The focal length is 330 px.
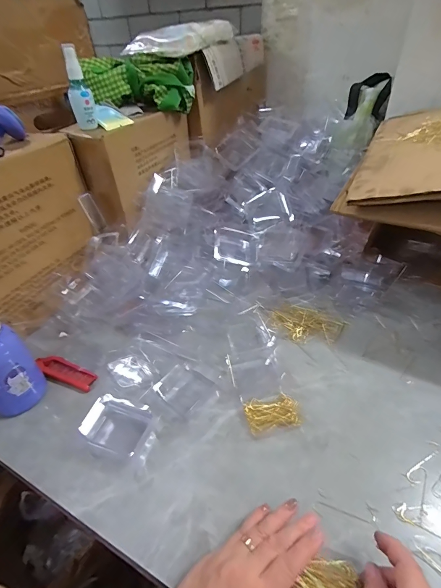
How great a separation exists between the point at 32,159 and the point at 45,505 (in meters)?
0.672

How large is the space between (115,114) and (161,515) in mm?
670

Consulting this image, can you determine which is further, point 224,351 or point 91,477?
point 224,351

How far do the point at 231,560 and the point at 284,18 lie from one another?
114.9 cm

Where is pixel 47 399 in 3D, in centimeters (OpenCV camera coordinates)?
(-25.5, 15.5, 48.0)

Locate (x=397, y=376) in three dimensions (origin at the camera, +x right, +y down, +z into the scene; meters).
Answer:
(0.259, 0.122, 0.478)

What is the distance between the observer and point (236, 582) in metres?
0.280

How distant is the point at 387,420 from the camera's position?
42.4 cm

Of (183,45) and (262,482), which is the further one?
(183,45)

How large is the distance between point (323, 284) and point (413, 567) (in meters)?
0.432

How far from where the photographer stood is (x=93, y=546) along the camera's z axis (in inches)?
23.45

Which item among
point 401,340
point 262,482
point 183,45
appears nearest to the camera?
point 262,482

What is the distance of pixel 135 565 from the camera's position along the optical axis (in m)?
0.330

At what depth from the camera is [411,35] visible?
0.655 meters

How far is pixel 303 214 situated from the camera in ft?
2.386

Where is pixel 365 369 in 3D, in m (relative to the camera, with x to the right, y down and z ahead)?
(0.218, 0.114, 0.491)

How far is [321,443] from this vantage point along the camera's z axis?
405 mm

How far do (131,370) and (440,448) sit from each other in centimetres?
41.9

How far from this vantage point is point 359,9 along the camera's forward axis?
777 mm

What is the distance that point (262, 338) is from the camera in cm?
54.5

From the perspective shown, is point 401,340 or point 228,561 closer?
point 228,561

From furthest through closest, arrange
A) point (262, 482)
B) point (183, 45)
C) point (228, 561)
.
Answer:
1. point (183, 45)
2. point (262, 482)
3. point (228, 561)

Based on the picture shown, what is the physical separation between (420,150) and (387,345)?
0.311 meters
